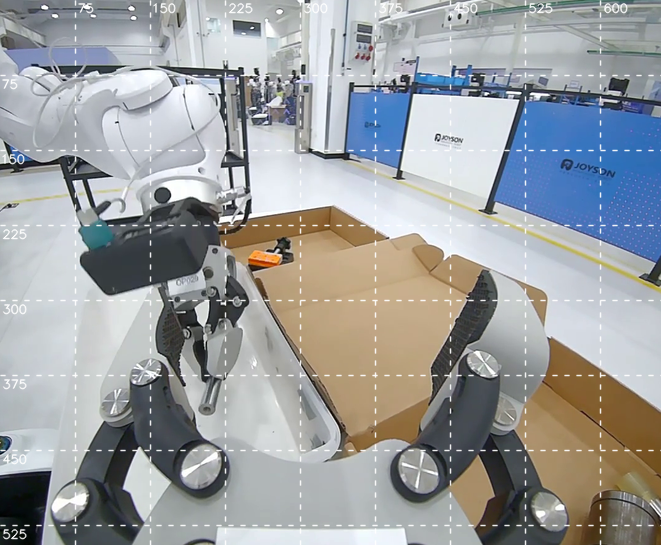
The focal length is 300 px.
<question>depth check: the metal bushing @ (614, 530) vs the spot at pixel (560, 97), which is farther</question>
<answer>My answer is the spot at pixel (560, 97).</answer>
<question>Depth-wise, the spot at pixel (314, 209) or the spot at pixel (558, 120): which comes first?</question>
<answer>Going with the spot at pixel (314, 209).</answer>
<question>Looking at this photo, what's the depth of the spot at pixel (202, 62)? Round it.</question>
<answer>About 17 feet.</answer>
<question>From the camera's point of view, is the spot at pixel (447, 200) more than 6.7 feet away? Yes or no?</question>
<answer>Yes.</answer>
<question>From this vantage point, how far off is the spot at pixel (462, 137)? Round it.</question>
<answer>11 feet, roughly.</answer>
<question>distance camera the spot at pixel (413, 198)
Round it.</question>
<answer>11 feet from the camera.</answer>
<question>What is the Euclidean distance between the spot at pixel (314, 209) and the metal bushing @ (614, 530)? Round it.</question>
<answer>The distance is about 2 feet.</answer>
